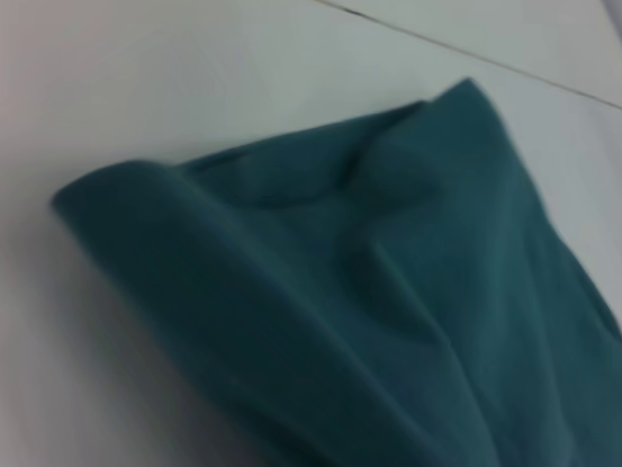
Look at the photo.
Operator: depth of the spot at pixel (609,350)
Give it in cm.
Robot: 39.9 centimeters
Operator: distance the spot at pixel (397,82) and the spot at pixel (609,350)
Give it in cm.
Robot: 19.5 centimeters
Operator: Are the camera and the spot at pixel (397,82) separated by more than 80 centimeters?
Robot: nope
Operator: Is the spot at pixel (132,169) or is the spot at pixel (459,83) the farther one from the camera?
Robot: the spot at pixel (459,83)
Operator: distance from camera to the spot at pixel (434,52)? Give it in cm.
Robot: 43.4 centimeters
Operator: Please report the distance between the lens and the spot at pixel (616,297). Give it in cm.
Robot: 45.6 centimeters
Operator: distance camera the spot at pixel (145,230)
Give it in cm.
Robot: 21.4 centimeters
